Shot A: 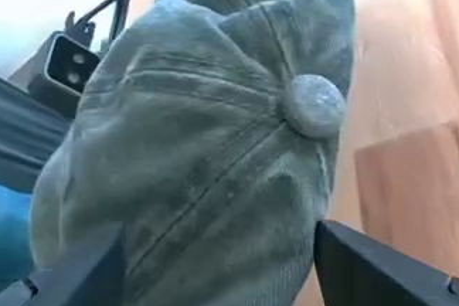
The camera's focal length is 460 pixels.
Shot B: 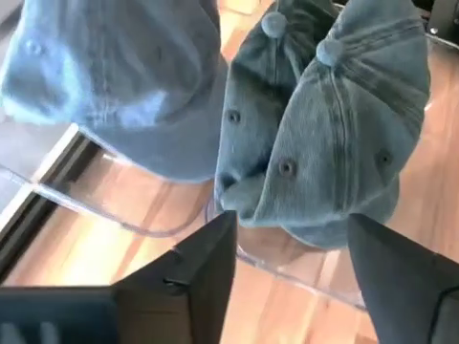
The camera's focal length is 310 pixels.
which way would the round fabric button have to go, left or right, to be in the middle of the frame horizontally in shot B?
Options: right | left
left
